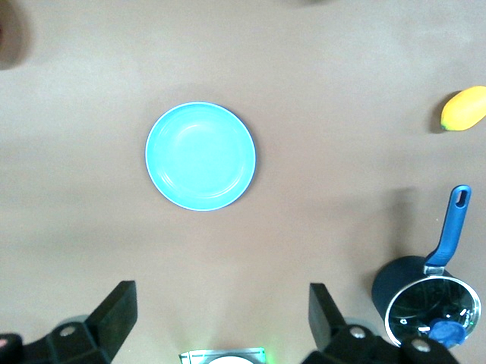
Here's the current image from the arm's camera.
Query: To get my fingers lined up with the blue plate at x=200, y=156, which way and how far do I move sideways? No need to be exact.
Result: That's 7 cm to the left.
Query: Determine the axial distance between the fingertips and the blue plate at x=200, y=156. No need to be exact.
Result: 40 cm ahead.
